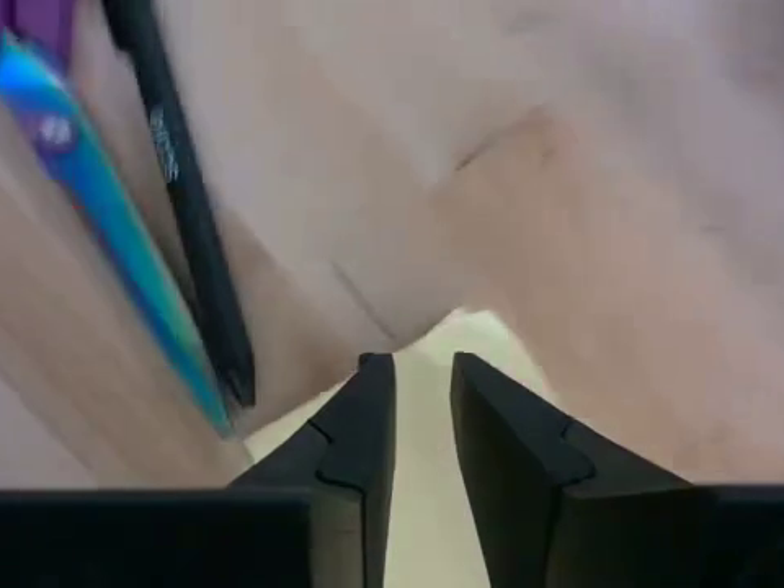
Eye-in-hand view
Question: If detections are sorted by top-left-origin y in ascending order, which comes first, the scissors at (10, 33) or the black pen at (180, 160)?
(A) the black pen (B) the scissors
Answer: B

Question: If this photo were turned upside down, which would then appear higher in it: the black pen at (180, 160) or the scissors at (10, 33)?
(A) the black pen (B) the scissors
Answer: A

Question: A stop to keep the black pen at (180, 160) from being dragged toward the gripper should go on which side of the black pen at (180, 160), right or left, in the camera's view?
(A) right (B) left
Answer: A

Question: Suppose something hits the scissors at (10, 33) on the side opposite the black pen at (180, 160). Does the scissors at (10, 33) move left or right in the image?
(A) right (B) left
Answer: A

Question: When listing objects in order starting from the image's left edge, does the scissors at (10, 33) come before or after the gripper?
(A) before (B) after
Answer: A

